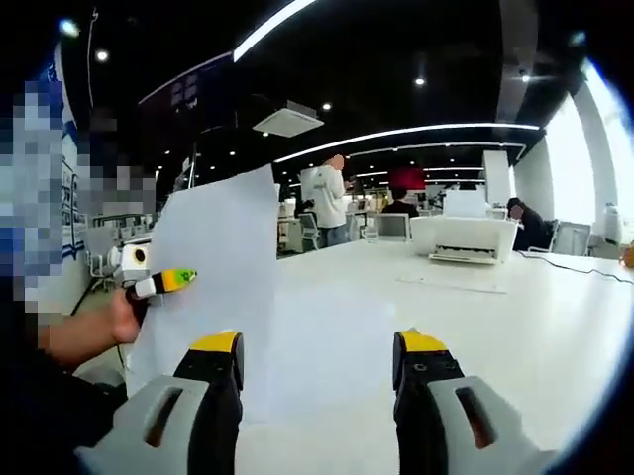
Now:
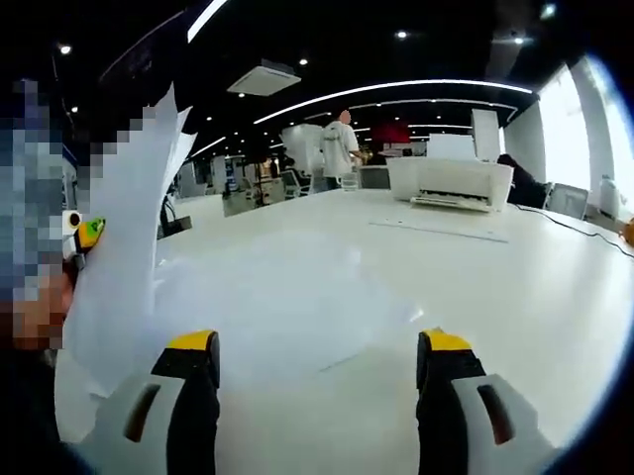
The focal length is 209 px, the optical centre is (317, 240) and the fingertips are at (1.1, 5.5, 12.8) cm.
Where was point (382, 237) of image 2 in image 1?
[409, 294]
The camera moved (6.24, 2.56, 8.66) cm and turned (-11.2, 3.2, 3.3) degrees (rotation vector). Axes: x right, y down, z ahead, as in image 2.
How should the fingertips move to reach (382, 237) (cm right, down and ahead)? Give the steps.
Same point in image 1: (409, 294)
Lens distortion: too large to triangulate
Estimated depth ≈ 32.8 cm
Right of the camera ≈ 10.6 cm
Down from the camera ≈ -0.5 cm
From the fingertips = (right, down, depth) - fingertips = (10.6, -0.5, 32.8) - (1.1, 5.5, 12.8) = (9.5, -6.0, 20.0) cm
Would closing now pinch that exact spot? no
